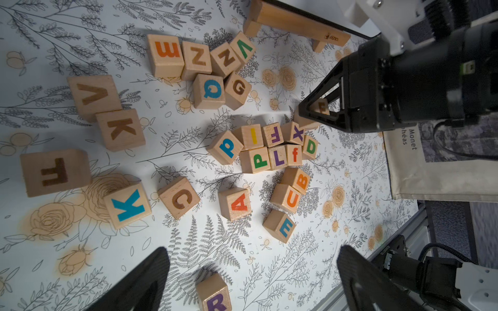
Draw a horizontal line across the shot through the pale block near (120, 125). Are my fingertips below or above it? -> Below
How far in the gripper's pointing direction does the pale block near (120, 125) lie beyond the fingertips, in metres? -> Approx. 0.087 m
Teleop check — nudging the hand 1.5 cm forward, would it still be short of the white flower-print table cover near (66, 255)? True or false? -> True
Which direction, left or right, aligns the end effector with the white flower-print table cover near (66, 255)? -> Left
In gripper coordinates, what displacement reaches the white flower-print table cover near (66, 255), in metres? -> Left: 0.163 m, then down: 0.055 m, then forward: 0.037 m
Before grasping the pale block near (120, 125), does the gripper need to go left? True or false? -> True
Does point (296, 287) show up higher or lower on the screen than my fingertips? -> Lower
